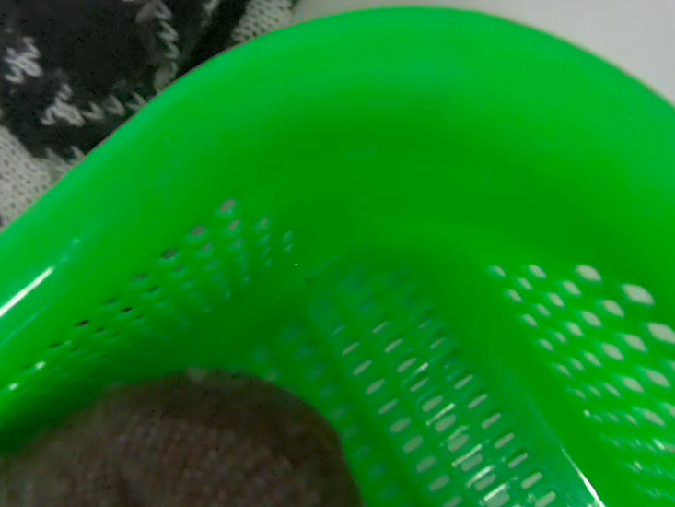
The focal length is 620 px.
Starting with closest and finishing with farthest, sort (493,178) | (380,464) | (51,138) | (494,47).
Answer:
(494,47) < (493,178) < (51,138) < (380,464)

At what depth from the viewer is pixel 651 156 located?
0.307 ft

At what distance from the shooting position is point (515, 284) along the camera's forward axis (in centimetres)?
15.3

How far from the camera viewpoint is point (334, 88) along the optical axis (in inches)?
3.78

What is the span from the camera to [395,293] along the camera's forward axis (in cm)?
17.2

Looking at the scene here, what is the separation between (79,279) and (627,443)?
0.418 ft

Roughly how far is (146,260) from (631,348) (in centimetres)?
9.3

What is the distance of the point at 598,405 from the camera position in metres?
0.155

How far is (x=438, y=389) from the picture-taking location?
0.177 meters

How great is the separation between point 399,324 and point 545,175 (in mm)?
80

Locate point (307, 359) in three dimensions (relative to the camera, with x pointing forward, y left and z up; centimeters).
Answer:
(17.3, 0.9, -2.7)

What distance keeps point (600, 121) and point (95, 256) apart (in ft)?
0.266

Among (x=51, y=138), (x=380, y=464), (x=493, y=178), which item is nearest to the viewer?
(x=493, y=178)

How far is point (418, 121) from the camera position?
0.100m

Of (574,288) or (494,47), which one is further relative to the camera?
(574,288)

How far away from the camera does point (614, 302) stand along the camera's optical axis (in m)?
0.122

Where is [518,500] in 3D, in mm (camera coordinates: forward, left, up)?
(180, -48, -62)

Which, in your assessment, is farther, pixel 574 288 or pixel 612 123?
pixel 574 288

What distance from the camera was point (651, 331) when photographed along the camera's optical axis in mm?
116

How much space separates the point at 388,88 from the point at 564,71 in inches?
0.99

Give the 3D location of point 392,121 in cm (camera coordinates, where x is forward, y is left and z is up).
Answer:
(10.1, -0.8, 2.0)
